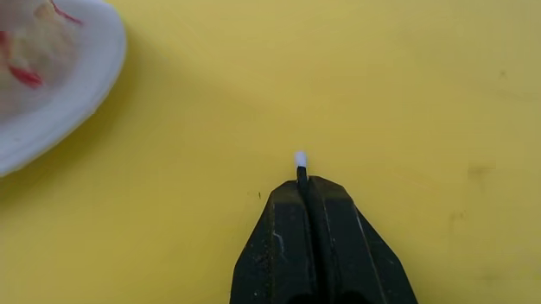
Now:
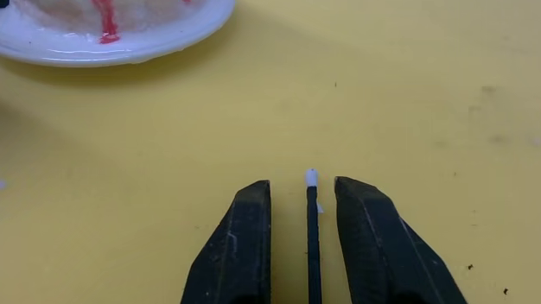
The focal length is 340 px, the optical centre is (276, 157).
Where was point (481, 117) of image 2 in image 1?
[466, 232]
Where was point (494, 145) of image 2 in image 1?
[484, 292]
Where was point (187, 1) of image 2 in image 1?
[36, 83]
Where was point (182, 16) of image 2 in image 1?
[32, 106]
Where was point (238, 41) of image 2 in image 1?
[130, 117]
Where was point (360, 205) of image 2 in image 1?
on the gripper
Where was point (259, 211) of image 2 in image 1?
on the gripper
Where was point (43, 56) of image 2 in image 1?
out of view
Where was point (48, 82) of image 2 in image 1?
out of view
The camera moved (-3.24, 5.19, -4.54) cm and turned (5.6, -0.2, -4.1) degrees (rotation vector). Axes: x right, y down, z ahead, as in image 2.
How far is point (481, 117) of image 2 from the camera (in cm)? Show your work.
Same point in image 1: (466, 232)
Lens distortion: small
Without the rotation = (466, 232) rotated by (-5.6, 0.2, 4.1) degrees = (466, 282)
Parallax in y = 282 - 117 = 165 px
Pixels from centre = 282 - 157 = 125 px
Depth = (focal length * move down - pixels from centre * move ahead) / parallax = (340 * 5.19 - 125 * (-4.54)) / 165 = (1764.6 - (-567.5)) / 165 = 2332.1 / 165 = 14.1 cm
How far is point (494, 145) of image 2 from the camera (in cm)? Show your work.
Same point in image 1: (484, 292)
Lens distortion: small
Without the rotation = (484, 292) rotated by (-5.6, 0.2, 4.1) degrees = (484, 348)
Parallax in y = 348 - 145 = 203 px
Pixels from centre = 348 - 157 = 191 px
Depth = (focal length * move down - pixels from centre * move ahead) / parallax = (340 * 5.19 - 191 * (-4.54)) / 203 = (1764.6 - (-867.14)) / 203 = 2631.74 / 203 = 13.0 cm
